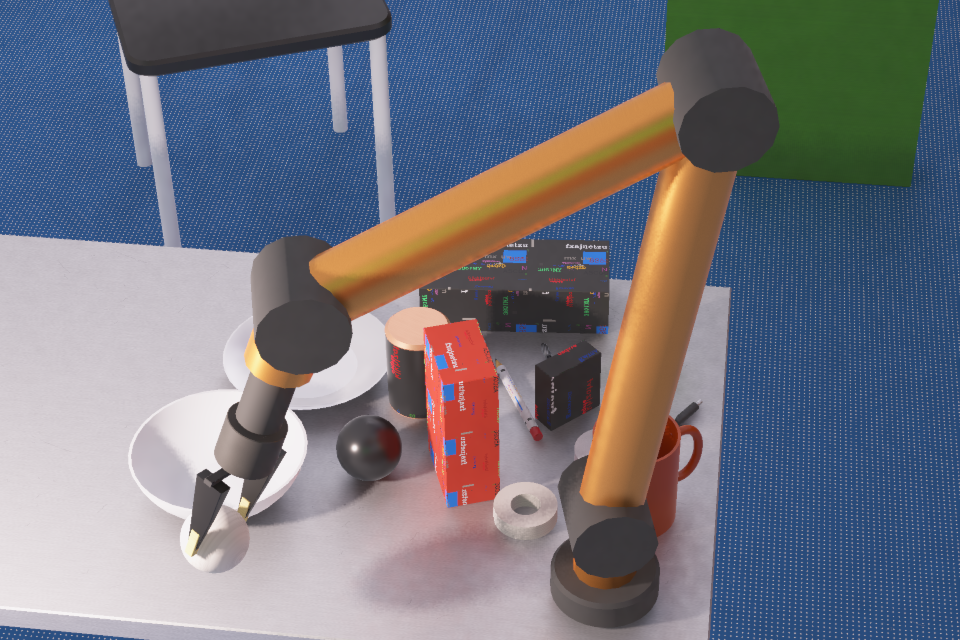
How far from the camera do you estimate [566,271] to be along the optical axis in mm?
2309

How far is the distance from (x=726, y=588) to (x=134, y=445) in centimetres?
107.8

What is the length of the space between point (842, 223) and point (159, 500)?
1825 mm

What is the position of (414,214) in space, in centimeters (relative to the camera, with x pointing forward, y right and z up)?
(167.9, -5.6, 9.0)

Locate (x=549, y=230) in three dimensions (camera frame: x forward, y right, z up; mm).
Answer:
(3523, 125, 161)

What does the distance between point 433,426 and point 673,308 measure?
17.57 inches

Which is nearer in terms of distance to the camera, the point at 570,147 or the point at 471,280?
the point at 570,147

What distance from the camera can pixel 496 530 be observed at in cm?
207.3

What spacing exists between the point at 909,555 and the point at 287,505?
1163 mm

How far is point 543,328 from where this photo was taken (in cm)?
231.8

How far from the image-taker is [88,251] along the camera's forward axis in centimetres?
245.9

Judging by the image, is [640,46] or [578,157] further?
[640,46]

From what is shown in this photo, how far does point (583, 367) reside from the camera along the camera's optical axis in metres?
2.17

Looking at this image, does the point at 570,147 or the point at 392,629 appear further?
the point at 392,629

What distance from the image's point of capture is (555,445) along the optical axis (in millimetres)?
2173

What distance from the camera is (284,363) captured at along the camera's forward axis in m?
1.71

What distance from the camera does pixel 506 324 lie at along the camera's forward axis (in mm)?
2317

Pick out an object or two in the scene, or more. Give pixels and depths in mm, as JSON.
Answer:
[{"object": "box", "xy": [462, 412], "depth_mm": 2017}]
